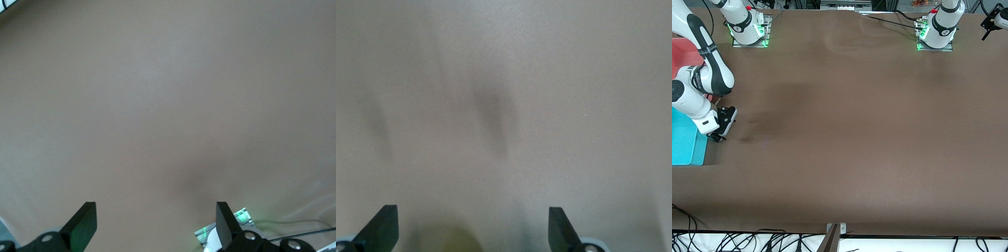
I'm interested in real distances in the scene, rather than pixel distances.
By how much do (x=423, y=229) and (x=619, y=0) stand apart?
9.78 inches

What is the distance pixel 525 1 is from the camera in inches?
7.92

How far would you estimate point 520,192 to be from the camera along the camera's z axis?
0.22 meters

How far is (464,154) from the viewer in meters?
0.21

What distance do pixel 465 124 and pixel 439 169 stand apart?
0.04 meters

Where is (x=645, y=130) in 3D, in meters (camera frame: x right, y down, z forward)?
(0.120, 0.004, 0.223)

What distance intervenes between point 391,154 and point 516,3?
0.16m

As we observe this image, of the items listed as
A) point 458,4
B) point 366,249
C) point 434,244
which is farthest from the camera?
point 434,244

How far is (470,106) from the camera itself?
0.21 metres

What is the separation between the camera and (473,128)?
20.9 cm

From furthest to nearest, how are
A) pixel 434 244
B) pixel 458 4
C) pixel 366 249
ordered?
pixel 434 244 → pixel 458 4 → pixel 366 249

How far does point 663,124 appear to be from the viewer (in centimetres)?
22.4

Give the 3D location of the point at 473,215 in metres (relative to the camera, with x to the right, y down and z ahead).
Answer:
(-0.026, 0.075, 0.217)

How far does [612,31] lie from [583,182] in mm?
128

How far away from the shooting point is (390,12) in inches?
7.55

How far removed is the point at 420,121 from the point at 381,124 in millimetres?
31

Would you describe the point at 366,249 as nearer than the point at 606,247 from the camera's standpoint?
Yes

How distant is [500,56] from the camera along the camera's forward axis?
8.04 inches

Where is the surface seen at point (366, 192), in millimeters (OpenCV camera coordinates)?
(-113, 55, 206)

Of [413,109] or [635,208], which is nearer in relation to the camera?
[413,109]

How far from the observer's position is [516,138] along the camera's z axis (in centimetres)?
21.3

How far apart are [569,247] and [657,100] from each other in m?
0.16

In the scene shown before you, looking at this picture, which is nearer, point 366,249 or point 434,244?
point 366,249
